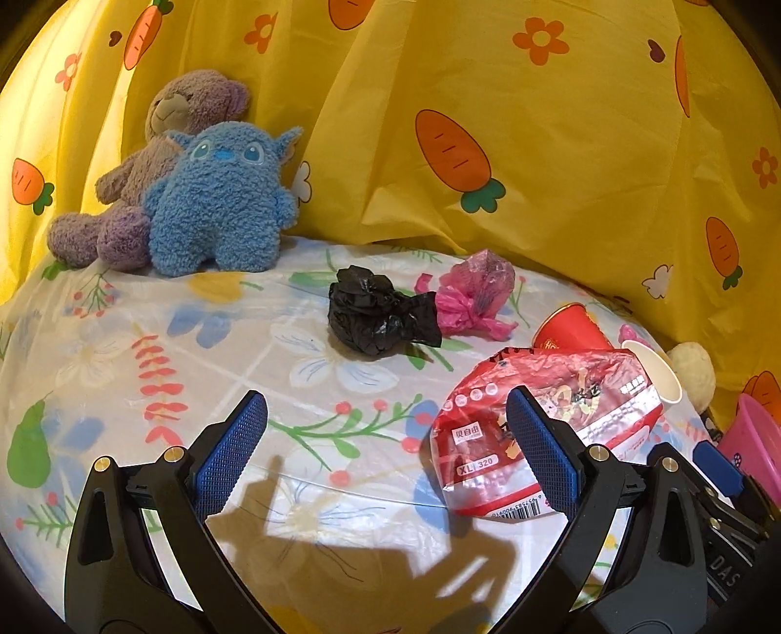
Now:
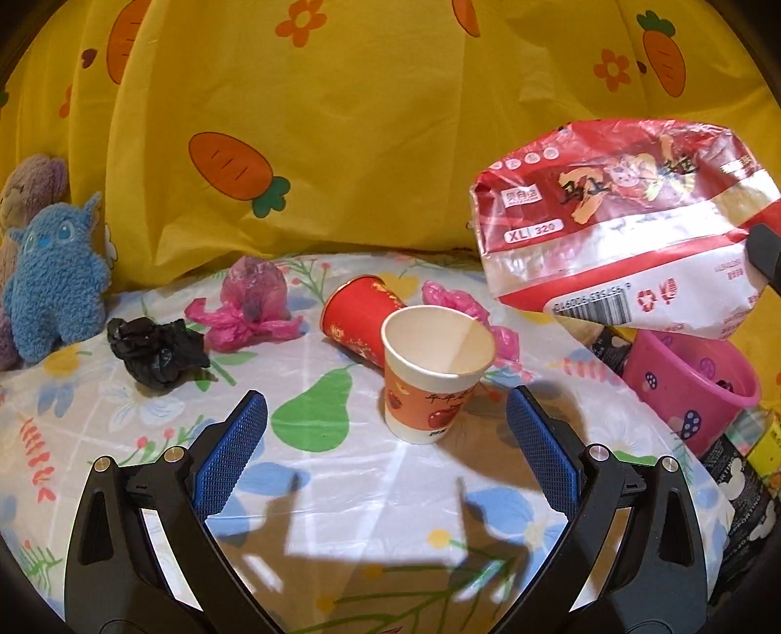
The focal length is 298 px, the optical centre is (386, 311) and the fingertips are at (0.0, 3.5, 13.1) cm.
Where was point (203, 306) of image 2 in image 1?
[427, 283]
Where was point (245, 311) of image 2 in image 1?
[476, 302]
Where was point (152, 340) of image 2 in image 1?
[388, 303]
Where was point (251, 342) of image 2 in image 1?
[464, 332]
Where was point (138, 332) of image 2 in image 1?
[381, 291]
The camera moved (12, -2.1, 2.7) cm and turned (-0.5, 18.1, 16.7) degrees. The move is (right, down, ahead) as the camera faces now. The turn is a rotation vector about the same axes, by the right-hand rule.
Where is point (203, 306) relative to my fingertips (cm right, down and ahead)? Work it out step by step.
Match in image 1: (427, 283)
Lens distortion: too large to triangulate
Estimated depth ≈ 25.1 cm
Right of the camera ≈ -17.8 cm
Down from the camera ≈ -0.5 cm
Offset = (right, down, depth) - fingertips = (-17.8, -0.5, 25.1) - (0.0, 3.5, 13.1) = (-17.8, -4.0, 12.0) cm
Between the fingers? no
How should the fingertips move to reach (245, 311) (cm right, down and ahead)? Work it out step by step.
Match in image 1: (476, 302)
Lens distortion: too large to triangulate
Estimated depth ≈ 25.3 cm
Right of the camera ≈ -13.0 cm
Down from the camera ≈ 0.0 cm
Offset = (right, down, depth) - fingertips = (-13.0, 0.0, 25.3) - (0.0, 3.5, 13.1) = (-13.0, -3.5, 12.2) cm
Between the fingers? no
